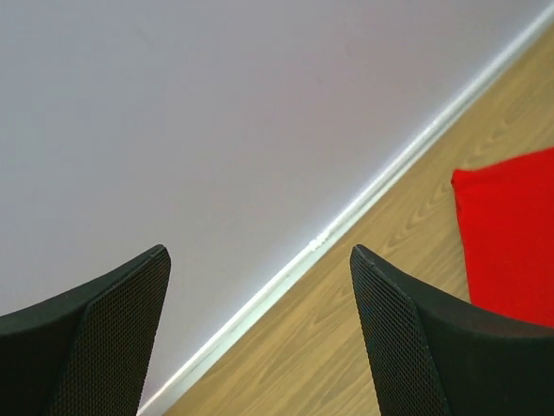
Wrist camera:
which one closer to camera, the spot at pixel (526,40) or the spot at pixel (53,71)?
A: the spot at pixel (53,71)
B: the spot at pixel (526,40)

A: the spot at pixel (53,71)

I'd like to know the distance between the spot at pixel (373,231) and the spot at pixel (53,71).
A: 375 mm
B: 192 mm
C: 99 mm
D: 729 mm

A: 375 mm

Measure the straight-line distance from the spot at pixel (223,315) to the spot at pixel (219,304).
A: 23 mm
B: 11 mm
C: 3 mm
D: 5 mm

A: 23 mm

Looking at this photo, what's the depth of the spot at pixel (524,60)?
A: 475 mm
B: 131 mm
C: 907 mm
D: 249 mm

A: 475 mm

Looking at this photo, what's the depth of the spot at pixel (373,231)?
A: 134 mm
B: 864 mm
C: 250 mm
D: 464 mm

D: 464 mm

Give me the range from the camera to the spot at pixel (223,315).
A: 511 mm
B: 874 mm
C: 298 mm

A: 511 mm

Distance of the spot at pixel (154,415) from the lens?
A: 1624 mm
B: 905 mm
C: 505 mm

C: 505 mm

